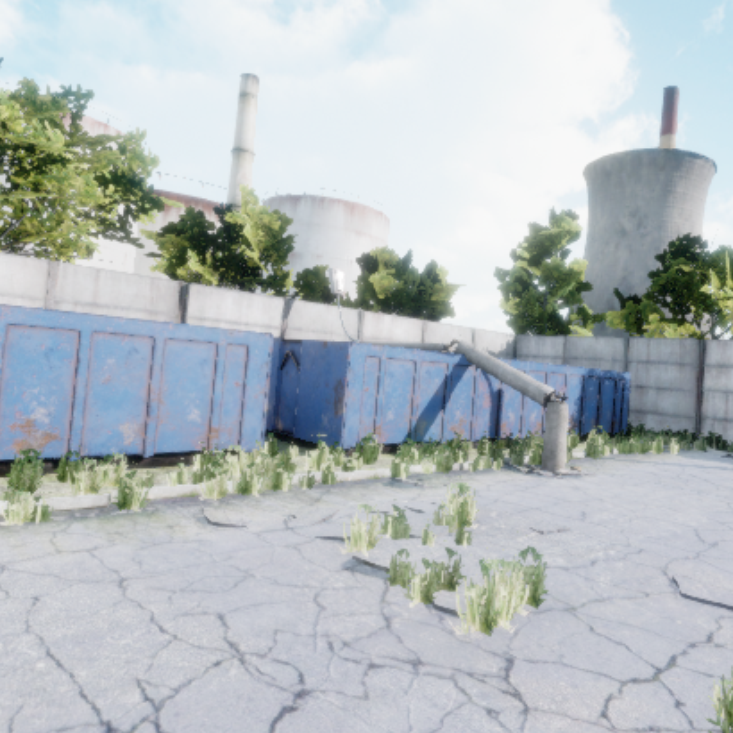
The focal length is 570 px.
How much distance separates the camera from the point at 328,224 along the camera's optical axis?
55.3 metres

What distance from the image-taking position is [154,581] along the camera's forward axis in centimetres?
507

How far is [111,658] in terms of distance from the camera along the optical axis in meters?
3.84

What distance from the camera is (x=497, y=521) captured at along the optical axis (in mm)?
7173

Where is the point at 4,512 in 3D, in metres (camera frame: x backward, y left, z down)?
(-6.41, 3.58, 1.46)

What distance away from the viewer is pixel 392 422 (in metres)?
12.3

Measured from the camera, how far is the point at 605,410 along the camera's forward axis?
17.6 meters

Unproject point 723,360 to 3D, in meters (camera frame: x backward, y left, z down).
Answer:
(-18.44, -12.50, -0.21)

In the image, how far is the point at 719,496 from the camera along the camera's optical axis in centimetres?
984

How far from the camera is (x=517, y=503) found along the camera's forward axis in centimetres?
849

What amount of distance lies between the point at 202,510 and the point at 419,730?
175 inches

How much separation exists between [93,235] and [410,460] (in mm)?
14105

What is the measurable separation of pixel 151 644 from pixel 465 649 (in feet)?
6.86

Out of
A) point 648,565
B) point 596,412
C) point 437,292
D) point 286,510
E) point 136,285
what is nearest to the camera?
point 648,565

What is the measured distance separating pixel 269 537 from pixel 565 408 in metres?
7.30

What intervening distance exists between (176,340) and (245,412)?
1686 mm

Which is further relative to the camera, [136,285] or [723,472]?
[136,285]

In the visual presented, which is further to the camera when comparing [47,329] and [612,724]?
[47,329]

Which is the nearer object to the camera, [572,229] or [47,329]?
[47,329]

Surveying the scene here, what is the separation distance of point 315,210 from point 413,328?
3654 centimetres

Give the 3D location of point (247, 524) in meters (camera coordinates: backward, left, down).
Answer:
(-6.73, 1.28, 1.77)

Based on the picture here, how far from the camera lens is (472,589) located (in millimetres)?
4305

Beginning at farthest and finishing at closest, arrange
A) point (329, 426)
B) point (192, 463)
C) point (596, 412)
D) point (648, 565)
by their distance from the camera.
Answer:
point (596, 412), point (329, 426), point (192, 463), point (648, 565)
